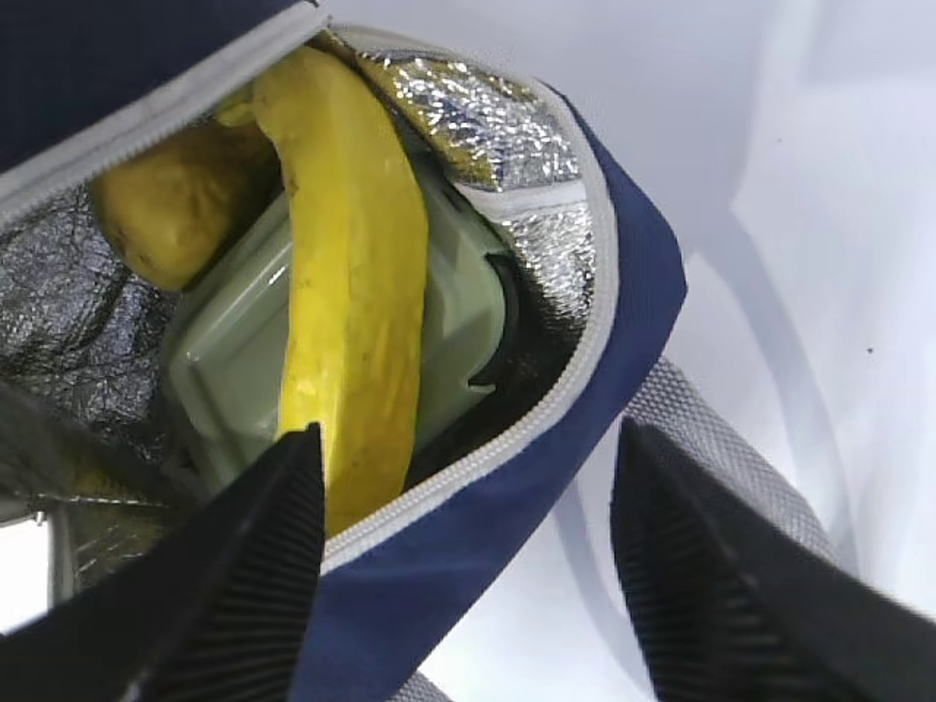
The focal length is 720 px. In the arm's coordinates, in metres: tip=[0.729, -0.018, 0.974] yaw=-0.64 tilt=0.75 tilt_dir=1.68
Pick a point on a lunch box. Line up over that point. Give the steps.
Lunch box: at (461, 313)
Spot straight below the gripper: (693, 432)
Error right in the picture ≈ -0.052 m
Error up in the picture ≈ 0.038 m
Picture right, in the arm's axes = (cos(yaw), sin(yaw)) = (cos(-0.64), sin(-0.64)) = (0.802, -0.597)
Picture up, in the arm's axes = (-sin(yaw), cos(yaw)) = (0.597, 0.802)
Move = error right * picture right + error up * picture up = -0.052 * (0.802, -0.597) + 0.038 * (0.597, 0.802) = (-0.019, 0.062) m
Target = tip + move = (0.729, -0.018) + (-0.019, 0.062) = (0.710, 0.044) m
Distance to move = sqrt((-0.019)^2 + 0.062^2) = 0.065 m
Already lined up (within 0.02 m)? 0.065 >= 0.02, so no
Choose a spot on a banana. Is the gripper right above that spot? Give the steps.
Banana: at (353, 280)
Spot straight below the gripper: (693, 432)
Error right in the picture ≈ -0.064 m
Error up in the picture ≈ 0.044 m
Picture right, in the arm's axes = (cos(yaw), sin(yaw)) = (cos(-0.64), sin(-0.64)) = (0.802, -0.597)
Picture up, in the arm's axes = (-sin(yaw), cos(yaw)) = (0.597, 0.802)
Move = error right * picture right + error up * picture up = -0.064 * (0.802, -0.597) + 0.044 * (0.597, 0.802) = (-0.025, 0.073) m
Target = tip + move = (0.729, -0.018) + (-0.025, 0.073) = (0.704, 0.055) m
Distance to move = sqrt((-0.025)^2 + 0.073^2) = 0.077 m
Lined up (within 0.02 m)? 0.077 >= 0.02, so no
